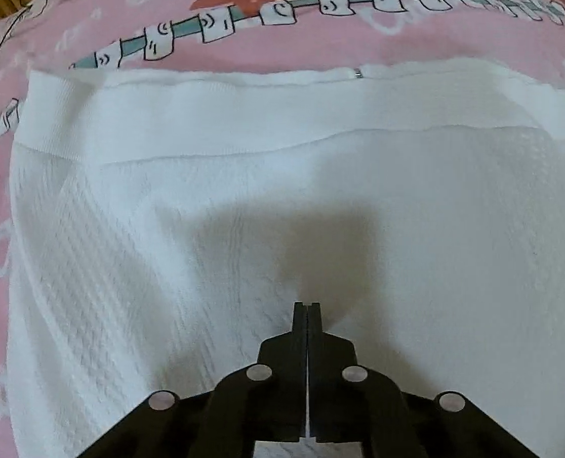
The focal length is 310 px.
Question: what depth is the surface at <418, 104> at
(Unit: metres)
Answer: 0.196 metres

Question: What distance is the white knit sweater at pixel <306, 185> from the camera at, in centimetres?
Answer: 17.9 centimetres

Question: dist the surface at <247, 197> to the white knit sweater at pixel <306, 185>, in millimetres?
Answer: 34 millimetres

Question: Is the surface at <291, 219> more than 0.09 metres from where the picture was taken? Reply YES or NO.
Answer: YES

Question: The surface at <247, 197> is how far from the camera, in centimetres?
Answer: 17.6 centimetres

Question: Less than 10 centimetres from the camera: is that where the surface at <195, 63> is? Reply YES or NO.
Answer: NO

